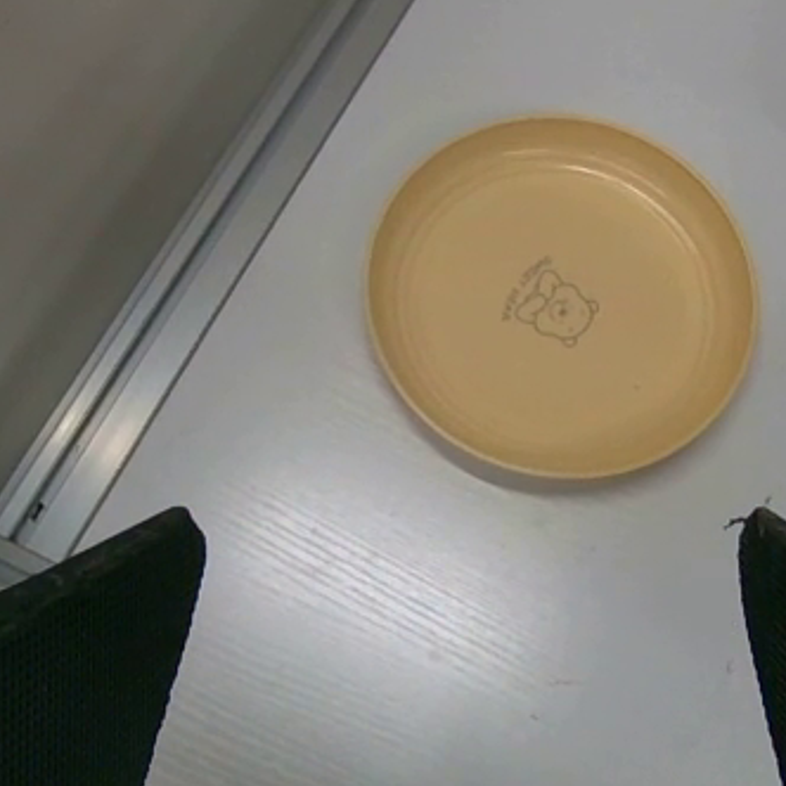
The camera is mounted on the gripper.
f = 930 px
I need to move sideways to line up with the plate at x=562, y=294, and the move is 0.035 m to the right.
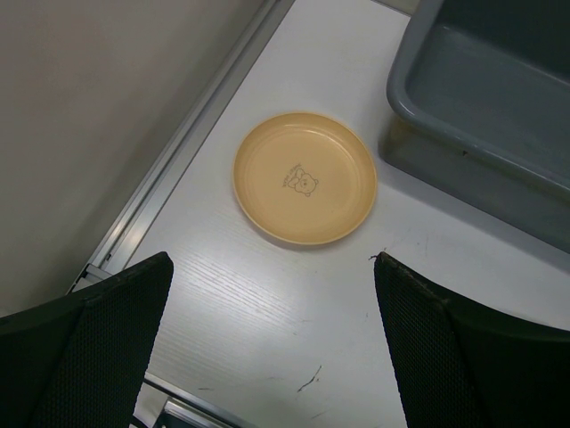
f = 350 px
I need to move sideways to line up with the plate at x=305, y=180, and the move is 0.033 m to the right.
